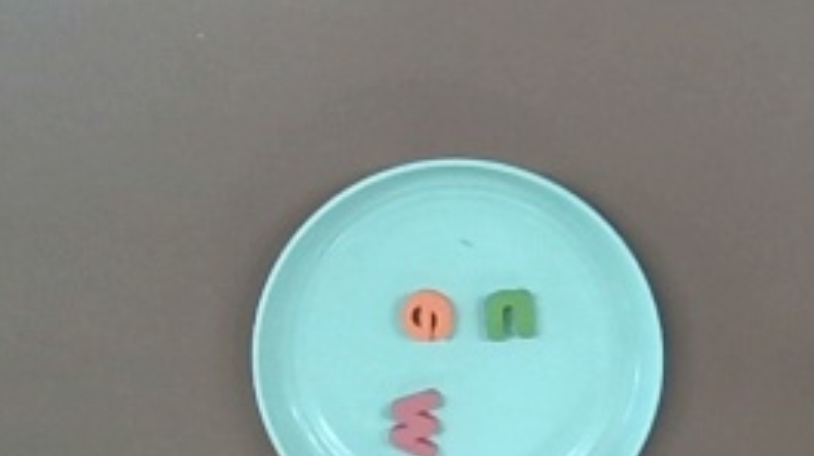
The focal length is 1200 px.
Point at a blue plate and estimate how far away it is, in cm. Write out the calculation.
Position in the image: (547, 368)
Endpoints: (254, 358), (661, 358)
Span in the image = 661 - 254 = 407 px
True span ~ 19.8 cm
Distance from the camera = focal length * true span / span in the image = 1200 * 19.8 / 407 = 58.4 cm
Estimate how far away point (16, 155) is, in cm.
58.9
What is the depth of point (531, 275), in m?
0.589
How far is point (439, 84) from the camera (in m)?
0.579
